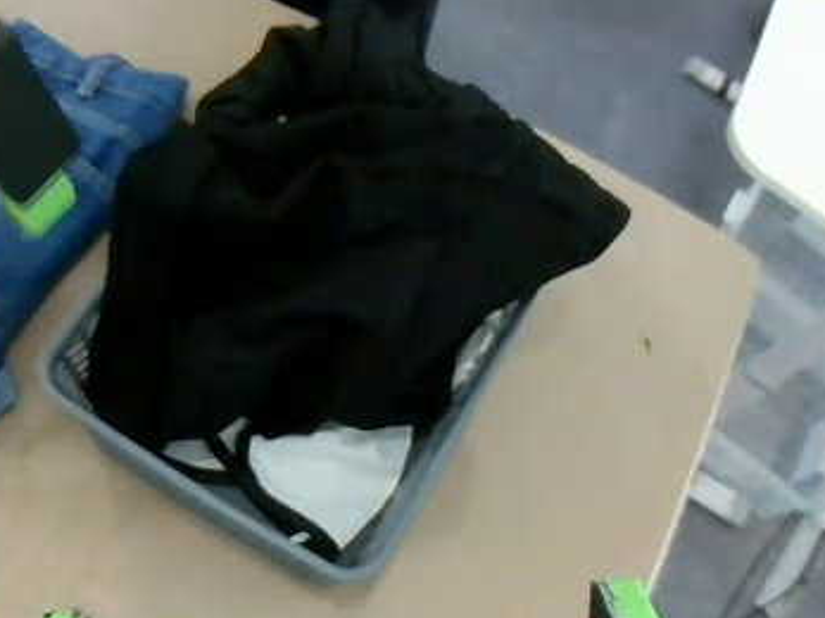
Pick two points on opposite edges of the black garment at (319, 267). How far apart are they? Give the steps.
Actual span ≈ 22.8 cm
Opposite edges: (177, 127), (450, 396)
Span in pixels = √((450 − 177)² + (396 − 127)²) = 383 px
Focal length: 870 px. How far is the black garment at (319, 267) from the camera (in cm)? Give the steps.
Depth = focal length × actual span / span in pixels = 870 × 22.8 / 383 = 51.8 cm
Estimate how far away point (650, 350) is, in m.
0.663
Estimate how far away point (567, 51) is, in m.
1.926
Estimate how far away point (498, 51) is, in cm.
189.2
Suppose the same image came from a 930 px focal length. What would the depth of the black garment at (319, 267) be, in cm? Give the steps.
Depth = focal length × actual span / span in pixels = 930 × 22.8 / 383 = 55.4 cm
